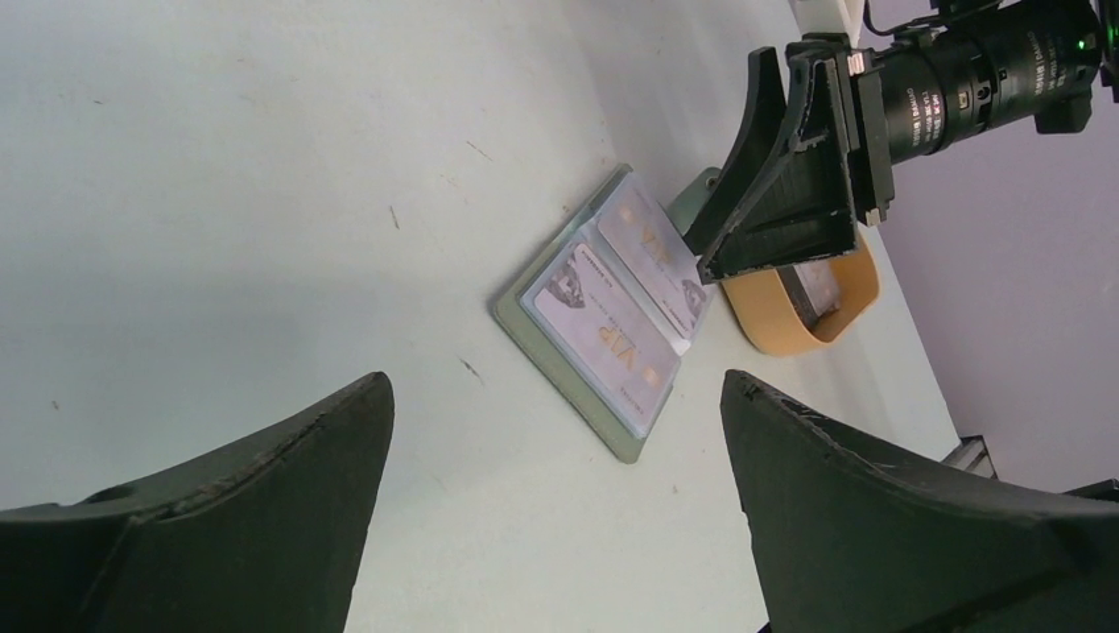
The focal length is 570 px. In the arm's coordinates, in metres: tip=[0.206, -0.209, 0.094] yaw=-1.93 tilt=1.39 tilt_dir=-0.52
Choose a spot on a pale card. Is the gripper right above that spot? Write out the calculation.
Pale card: pixel (585, 303)
Where the gripper would land: (404, 444)
Offset right in the image ≈ 0.080 m
Offset up in the image ≈ 0.079 m
Image right, in the arm's axes = (cos(yaw), sin(yaw)) = (cos(-1.93), sin(-1.93)) = (-0.352, -0.936)
Image up, in the arm's axes = (-sin(yaw), cos(yaw)) = (0.936, -0.352)
Move = offset right * image right + offset up * image up = 0.080 * (-0.352, -0.936) + 0.079 * (0.936, -0.352) = (0.046, -0.103) m
Goal = tip + move = (0.206, -0.209) + (0.046, -0.103) = (0.252, -0.312) m
Distance to move = sqrt(0.046^2 + (-0.103)^2) = 0.113 m
Lined up (within 0.02 m)? 0.113 >= 0.02, so no
